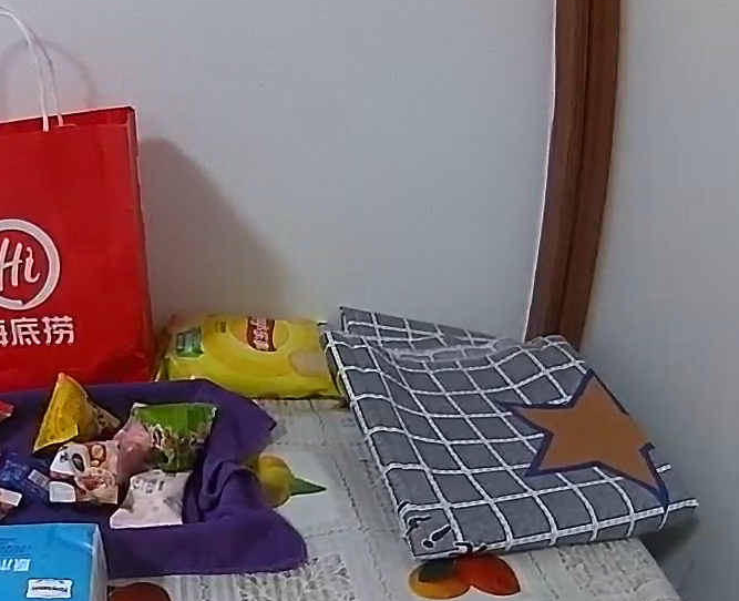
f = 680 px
How far off is the spot at (341,79) from whoever took this picture? Use cm.
around 67.7 centimetres
The spot at (192,247) — depth? Use cm.
around 70.0 centimetres
At what distance from the camera does the spot at (217,293) appear? Use cm.
around 72.6 centimetres
If I'm looking through this camera, how far away is the spot at (537,454)? Use cm.
around 57.8 centimetres
Is the spot at (192,370) more in the foreground than the spot at (481,356)? Return a boolean.
true
What's the distance from my viewpoint to the spot at (301,295)? Use cm.
around 75.3 centimetres
